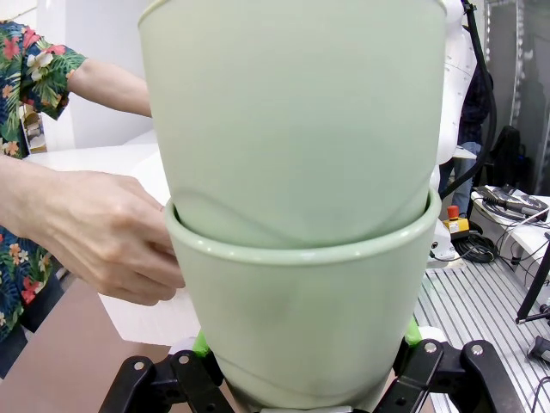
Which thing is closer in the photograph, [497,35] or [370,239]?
[370,239]

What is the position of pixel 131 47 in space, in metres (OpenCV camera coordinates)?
(-1.240, -1.403, 2.213)

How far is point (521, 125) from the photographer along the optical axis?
2.44 metres

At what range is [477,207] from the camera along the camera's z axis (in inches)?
37.86

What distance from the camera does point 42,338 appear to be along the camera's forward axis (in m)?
0.38

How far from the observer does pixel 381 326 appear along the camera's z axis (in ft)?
0.25

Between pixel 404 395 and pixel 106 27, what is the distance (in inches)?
100.57

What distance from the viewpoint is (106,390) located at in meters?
0.32

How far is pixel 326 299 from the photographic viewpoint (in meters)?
0.07

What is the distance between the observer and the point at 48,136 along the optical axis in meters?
1.54

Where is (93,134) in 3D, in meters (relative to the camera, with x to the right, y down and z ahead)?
(-1.250, -0.529, 1.838)

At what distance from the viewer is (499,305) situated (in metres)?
0.63

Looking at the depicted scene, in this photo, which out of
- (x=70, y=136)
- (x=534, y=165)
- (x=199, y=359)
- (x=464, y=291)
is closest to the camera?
(x=199, y=359)

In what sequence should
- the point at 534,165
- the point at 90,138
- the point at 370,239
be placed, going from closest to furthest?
1. the point at 370,239
2. the point at 90,138
3. the point at 534,165

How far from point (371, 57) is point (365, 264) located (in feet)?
0.13

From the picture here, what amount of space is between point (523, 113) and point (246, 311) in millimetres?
3578

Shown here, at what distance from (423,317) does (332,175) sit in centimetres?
70.5

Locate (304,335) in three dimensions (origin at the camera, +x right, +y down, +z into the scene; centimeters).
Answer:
(0.7, 3.0, 7.1)

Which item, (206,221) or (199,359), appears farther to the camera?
(199,359)

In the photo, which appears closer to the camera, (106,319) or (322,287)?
(322,287)

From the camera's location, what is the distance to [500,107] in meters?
2.73

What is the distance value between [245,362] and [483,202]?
115.5 centimetres
